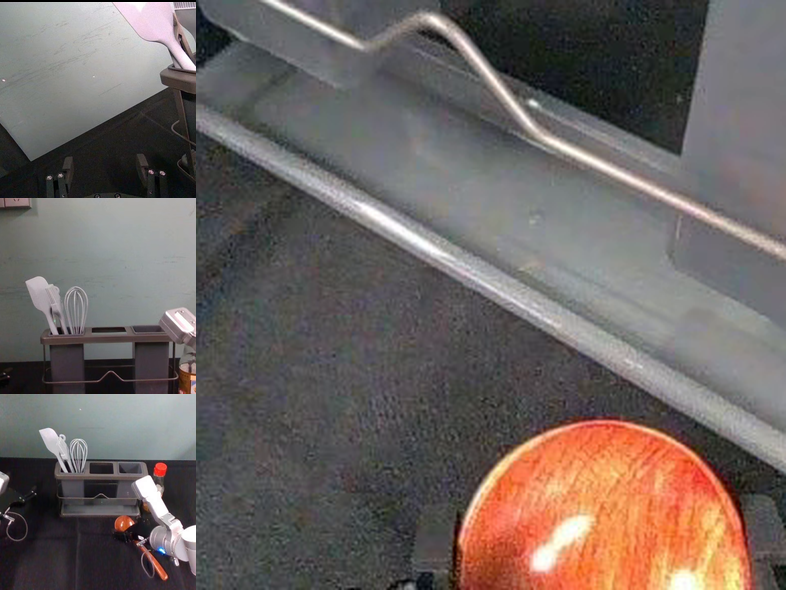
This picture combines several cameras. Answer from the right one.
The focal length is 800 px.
Question: The bowl near (594,510) — depth?
Answer: 0.157 metres.

Question: The surface at (690,479) — depth?
Answer: 0.154 metres.

Question: The surface at (758,21) — depth?
Answer: 0.112 metres.

Question: The surface at (657,23) — depth?
Answer: 0.281 metres.

Question: The surface at (764,209) — depth?
Answer: 0.145 metres.

